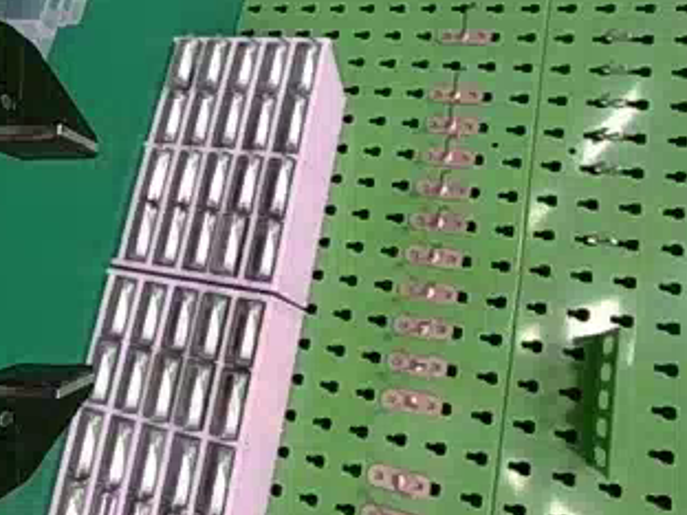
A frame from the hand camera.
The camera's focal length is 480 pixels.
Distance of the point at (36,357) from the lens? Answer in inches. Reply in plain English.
Approximately 18.7 inches.
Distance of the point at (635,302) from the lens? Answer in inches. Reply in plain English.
Approximately 24.7 inches.
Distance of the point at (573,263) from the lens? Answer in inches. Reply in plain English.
Approximately 25.5 inches.
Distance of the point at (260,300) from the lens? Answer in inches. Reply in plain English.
Approximately 21.0 inches.
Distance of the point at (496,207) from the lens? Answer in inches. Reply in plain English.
Approximately 26.8 inches.
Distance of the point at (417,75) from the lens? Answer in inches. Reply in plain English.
Approximately 29.3 inches.
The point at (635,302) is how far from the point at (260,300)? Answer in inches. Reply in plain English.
roughly 18.4 inches
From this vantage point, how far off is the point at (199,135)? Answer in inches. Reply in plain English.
The camera is 23.6 inches from the point at (199,135).
